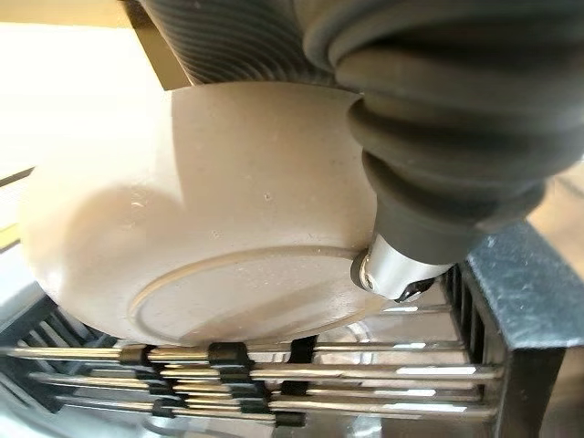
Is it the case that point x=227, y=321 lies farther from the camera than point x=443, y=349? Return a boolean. False
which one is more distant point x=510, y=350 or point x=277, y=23 Point x=510, y=350
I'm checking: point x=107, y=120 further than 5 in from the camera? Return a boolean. False
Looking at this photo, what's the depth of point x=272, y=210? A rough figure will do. Around 3 in
